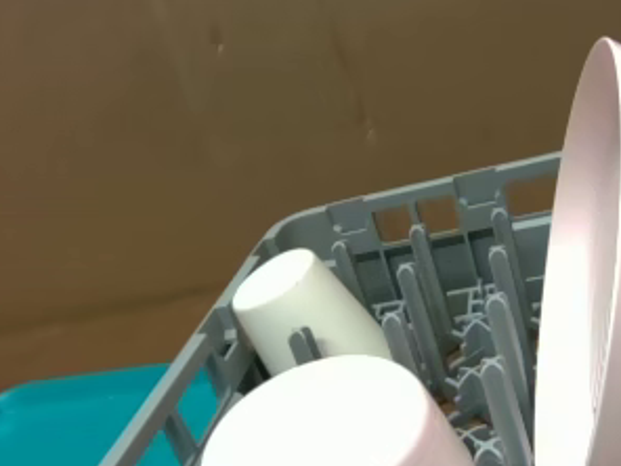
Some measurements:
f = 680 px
[request] Quick one: depth of the spot at (468, 49)?
A: 2497 millimeters
B: 549 millimeters
C: 1171 millimeters
[reply] B
[request] What depth would a depth sensor at the camera report for the spot at (141, 78)?
A: 641 millimeters
B: 292 millimeters
[reply] A
[request] is the spot at (290, 198) nearer to camera compared to the spot at (473, 38)
A: No
B: Yes
[reply] A
[request] Less than 1500 millimeters from the camera: is that where the spot at (332, 154) is?
A: Yes
B: No
[reply] A
[request] For this image, determine the depth of the spot at (202, 240).
A: 336 millimeters
B: 700 millimeters
C: 77 millimeters
D: 161 millimeters
[reply] B
[request] please estimate depth for the spot at (202, 225)
A: 417 millimeters
B: 1148 millimeters
C: 692 millimeters
[reply] C
